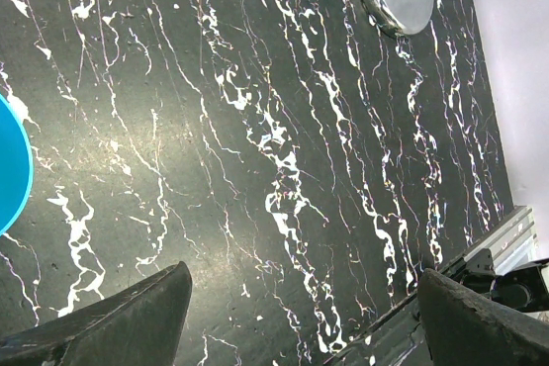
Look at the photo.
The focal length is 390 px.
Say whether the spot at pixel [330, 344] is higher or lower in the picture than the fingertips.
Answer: Lower.
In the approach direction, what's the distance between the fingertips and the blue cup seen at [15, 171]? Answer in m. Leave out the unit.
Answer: 0.116
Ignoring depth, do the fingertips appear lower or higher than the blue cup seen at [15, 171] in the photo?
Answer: Lower.
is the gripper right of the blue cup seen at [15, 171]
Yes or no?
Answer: Yes.
